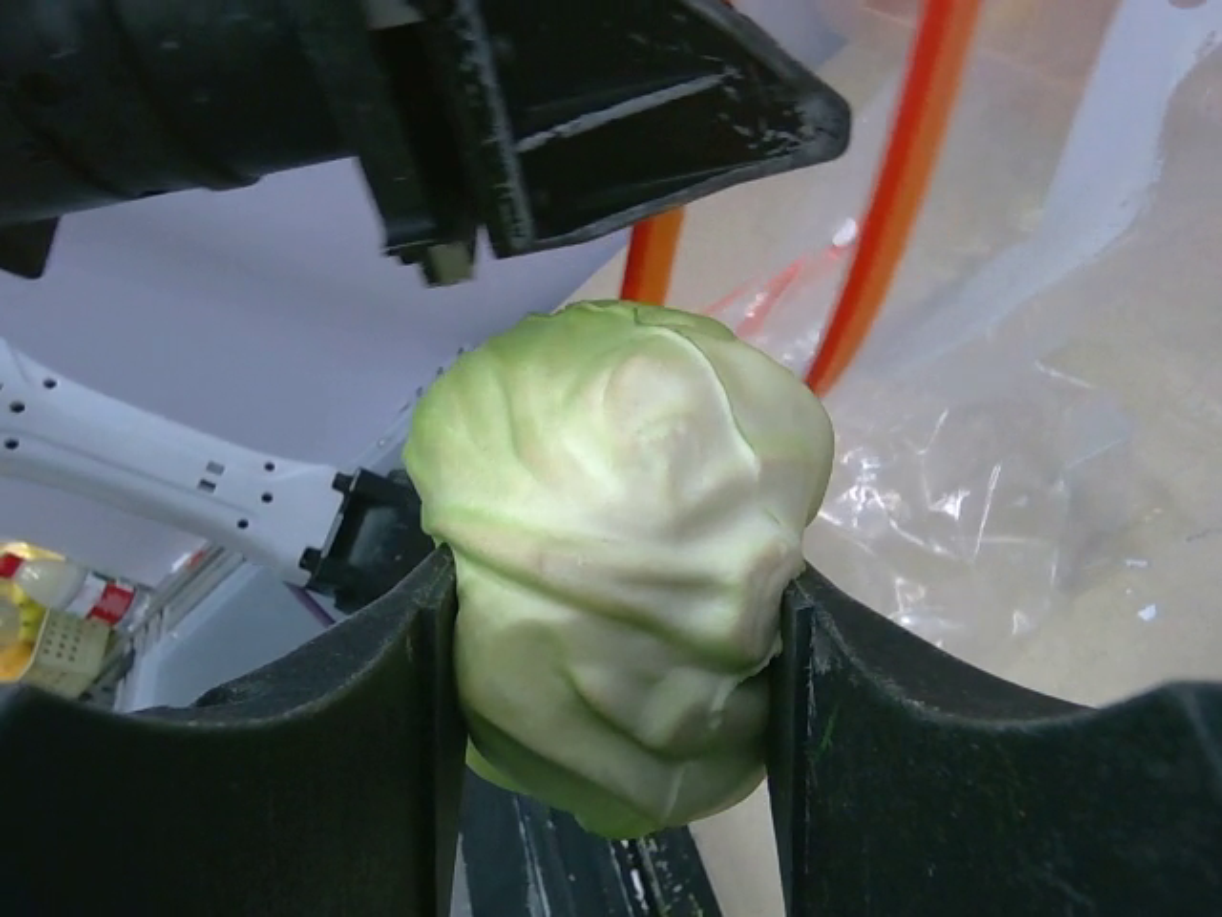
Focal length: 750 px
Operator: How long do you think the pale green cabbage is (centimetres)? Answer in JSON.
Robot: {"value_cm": 8.1}
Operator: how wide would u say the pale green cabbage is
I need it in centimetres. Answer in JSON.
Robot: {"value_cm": 5.6}
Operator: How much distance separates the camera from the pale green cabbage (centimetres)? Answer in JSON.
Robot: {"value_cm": 10.8}
